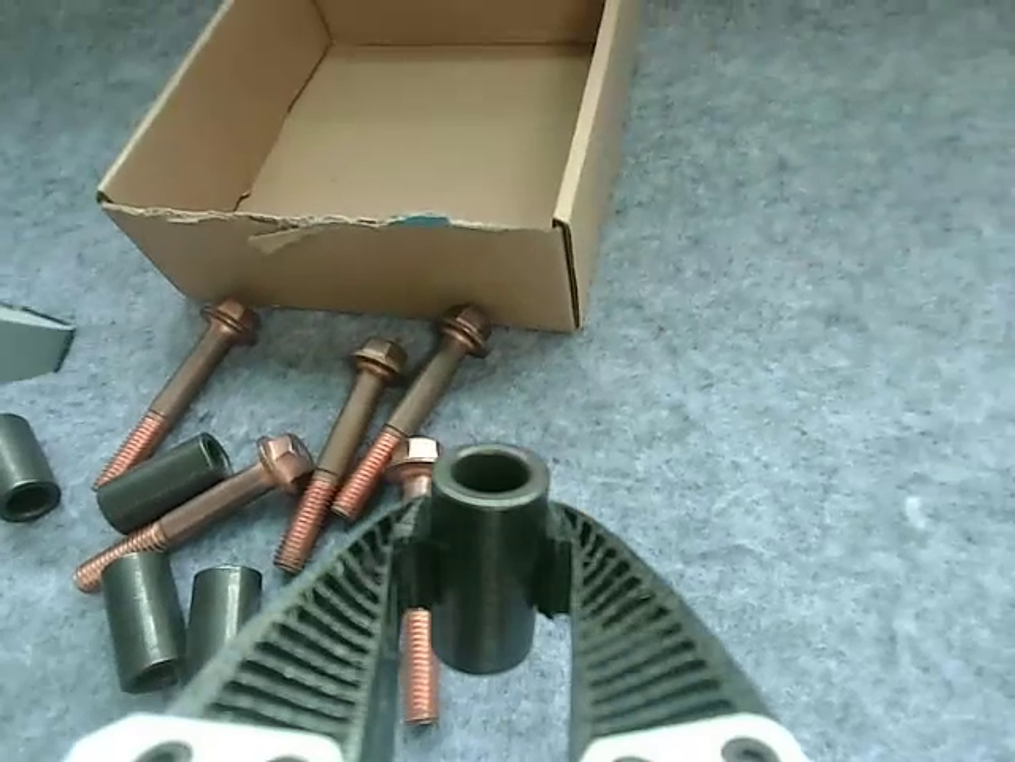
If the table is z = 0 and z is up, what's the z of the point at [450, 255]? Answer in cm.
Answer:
3.8 centimetres
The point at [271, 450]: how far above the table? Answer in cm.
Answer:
1.6 centimetres
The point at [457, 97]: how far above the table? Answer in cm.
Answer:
0.0 centimetres
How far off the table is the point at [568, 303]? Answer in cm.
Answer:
1.7 centimetres
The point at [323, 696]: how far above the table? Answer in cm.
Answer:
10.9 centimetres
